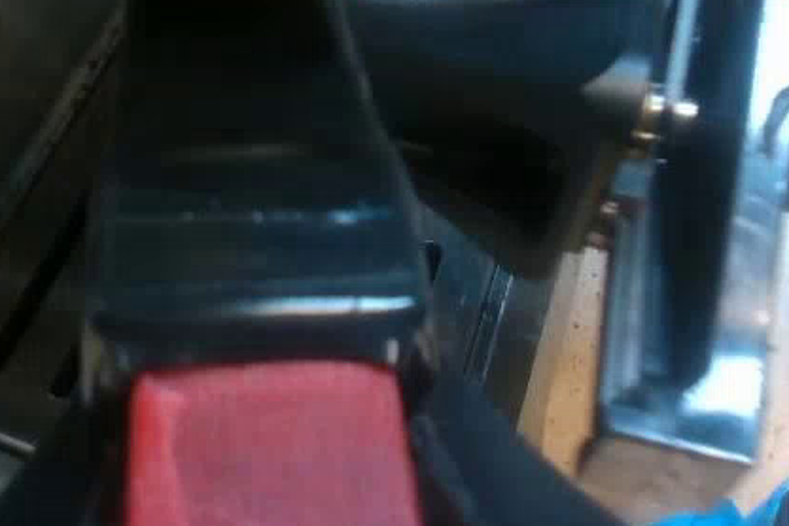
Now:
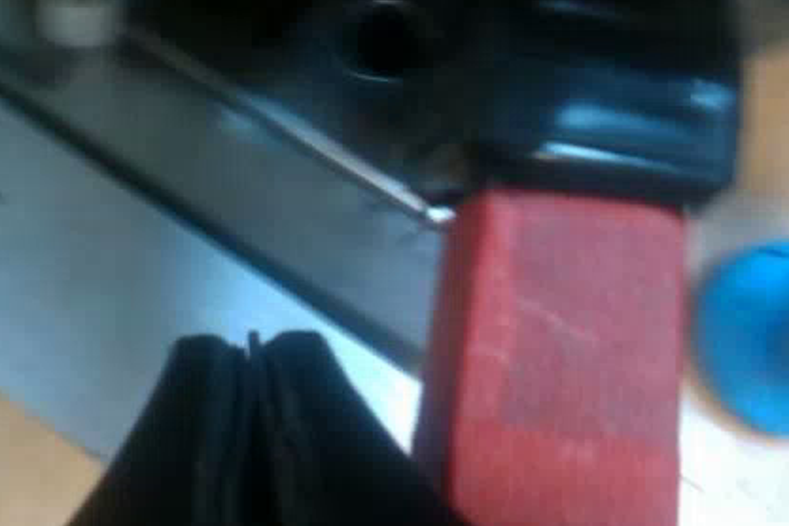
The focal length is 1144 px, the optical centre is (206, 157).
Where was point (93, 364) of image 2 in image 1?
out of view
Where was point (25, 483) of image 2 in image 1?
out of view
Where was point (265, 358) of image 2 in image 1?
on the gripper
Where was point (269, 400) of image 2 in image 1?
on the gripper
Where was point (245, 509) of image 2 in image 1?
on the gripper
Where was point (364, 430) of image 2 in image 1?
on the gripper
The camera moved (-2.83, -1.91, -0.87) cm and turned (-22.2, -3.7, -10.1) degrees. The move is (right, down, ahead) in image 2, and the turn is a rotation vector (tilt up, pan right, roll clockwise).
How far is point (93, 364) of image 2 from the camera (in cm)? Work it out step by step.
In image 1: out of view, so can't triangulate
Depth by eye ≈ 24.0 cm
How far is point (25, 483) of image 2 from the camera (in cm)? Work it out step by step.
In image 1: out of view, so can't triangulate
Depth by eye ≈ 27.8 cm
